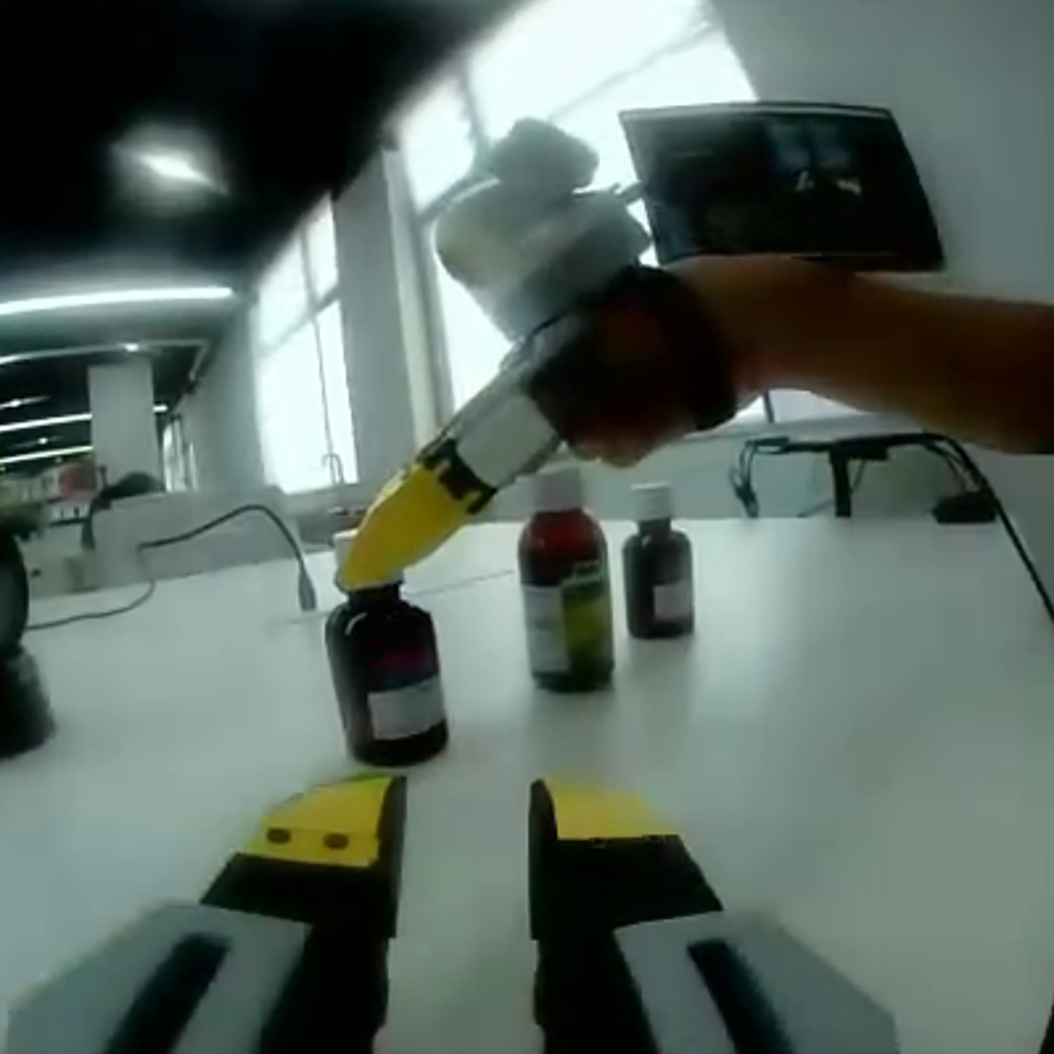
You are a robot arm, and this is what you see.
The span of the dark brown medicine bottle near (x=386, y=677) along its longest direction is 7 centimeters.
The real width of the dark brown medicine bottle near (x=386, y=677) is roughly 4 centimeters.
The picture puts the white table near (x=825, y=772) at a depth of 16 centimeters.
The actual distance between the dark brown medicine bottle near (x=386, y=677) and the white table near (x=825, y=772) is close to 17 centimeters.
